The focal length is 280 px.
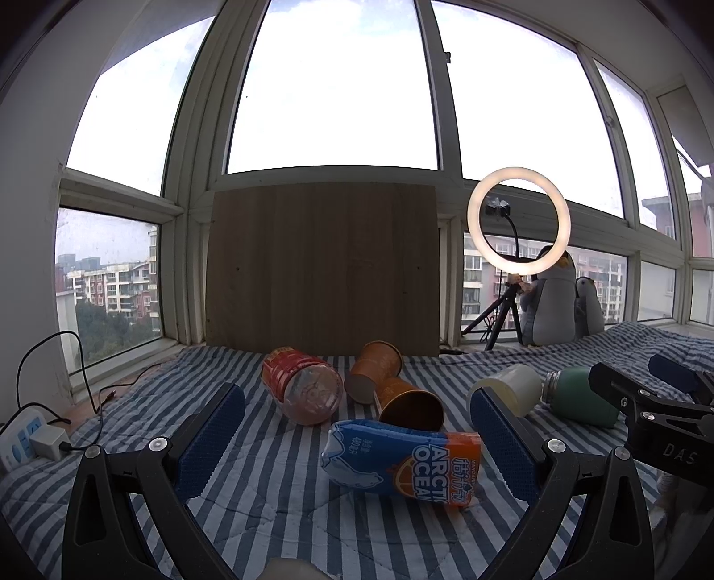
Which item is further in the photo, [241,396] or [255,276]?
[255,276]

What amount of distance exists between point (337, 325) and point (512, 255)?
44.7 centimetres

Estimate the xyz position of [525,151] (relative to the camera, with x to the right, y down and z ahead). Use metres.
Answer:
(0.544, -0.494, 0.664)

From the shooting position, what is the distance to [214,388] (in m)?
0.389

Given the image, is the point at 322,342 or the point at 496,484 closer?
the point at 496,484

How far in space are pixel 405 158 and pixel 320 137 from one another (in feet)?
0.772

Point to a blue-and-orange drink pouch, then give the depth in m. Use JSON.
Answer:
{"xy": [402, 460], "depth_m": 0.183}

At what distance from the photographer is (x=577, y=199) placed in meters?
0.687

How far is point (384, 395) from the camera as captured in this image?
0.295 meters

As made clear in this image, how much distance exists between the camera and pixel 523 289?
2.031 feet

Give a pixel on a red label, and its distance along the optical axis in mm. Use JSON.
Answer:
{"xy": [281, 370], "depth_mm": 324}

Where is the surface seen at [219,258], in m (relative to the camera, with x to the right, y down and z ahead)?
(-0.336, -0.112, 0.604)

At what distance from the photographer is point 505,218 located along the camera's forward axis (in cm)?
59.1

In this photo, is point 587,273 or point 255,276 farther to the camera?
point 587,273

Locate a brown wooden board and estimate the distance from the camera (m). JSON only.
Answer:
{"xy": [321, 268], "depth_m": 0.603}

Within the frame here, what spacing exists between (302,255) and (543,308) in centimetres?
64.2

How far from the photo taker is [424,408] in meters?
0.279

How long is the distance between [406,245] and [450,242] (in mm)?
150

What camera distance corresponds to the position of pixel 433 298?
607mm

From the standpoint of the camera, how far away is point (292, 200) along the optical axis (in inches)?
23.71
